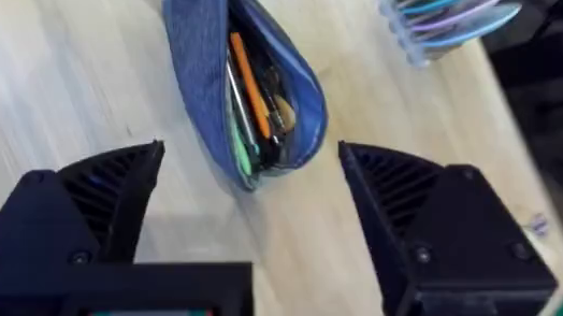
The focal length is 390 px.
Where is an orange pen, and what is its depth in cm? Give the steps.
Pixel: (260, 110)
Edges: (234, 32), (269, 136)
Span in the image = √((269 − 234)² + (136 − 32)²) = 110 px
Real span ≈ 11.3 cm
Depth = focal length × real span / span in the image = 390 × 11.3 / 110 = 40.1 cm
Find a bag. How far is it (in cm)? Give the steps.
Pixel: (248, 84)
Edges: (182, 92), (296, 50)
Span in the image = √((296 − 182)² + (92 − 50)²) = 121 px
Real span ≈ 12.5 cm
Depth = focal length × real span / span in the image = 390 × 12.5 / 121 = 40.3 cm
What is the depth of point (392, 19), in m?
0.539
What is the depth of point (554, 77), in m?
1.309
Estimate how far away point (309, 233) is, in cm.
45.1
